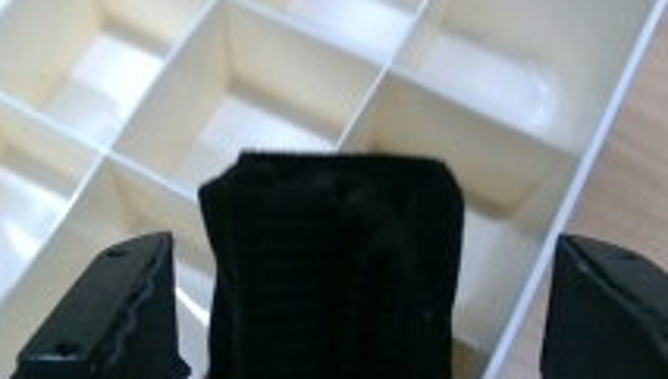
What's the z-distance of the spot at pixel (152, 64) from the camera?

About 25.7 centimetres.

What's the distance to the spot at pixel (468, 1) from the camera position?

About 25.6 centimetres.

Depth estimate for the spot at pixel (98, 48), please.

About 25.9 centimetres.

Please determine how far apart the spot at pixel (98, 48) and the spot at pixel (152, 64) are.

About 2.2 centimetres.

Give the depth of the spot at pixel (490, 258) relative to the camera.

About 23.0 centimetres.

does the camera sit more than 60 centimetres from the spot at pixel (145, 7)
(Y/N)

N.

